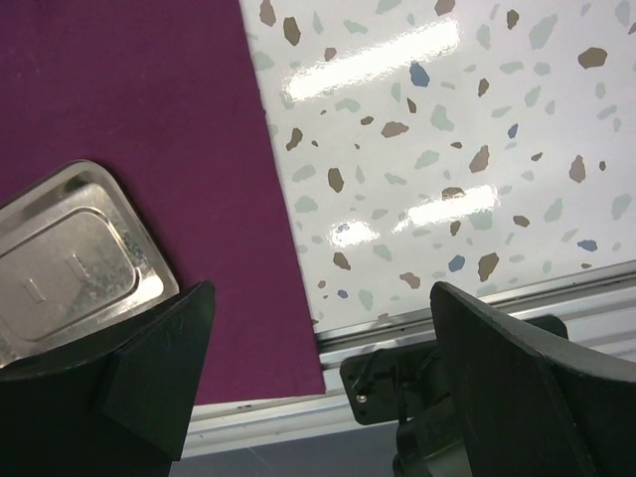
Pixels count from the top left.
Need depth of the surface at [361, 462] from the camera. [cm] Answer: About 39.9cm from the camera.
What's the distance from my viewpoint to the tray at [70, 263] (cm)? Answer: I'd say 37.6cm.
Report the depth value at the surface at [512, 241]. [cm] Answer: 32.3cm or so.
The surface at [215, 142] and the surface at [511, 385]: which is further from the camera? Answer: The surface at [215, 142] lies farther out.
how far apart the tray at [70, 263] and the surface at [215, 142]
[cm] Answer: About 19.3cm, straight-line.
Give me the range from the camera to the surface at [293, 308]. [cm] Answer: Maybe 36.3cm.
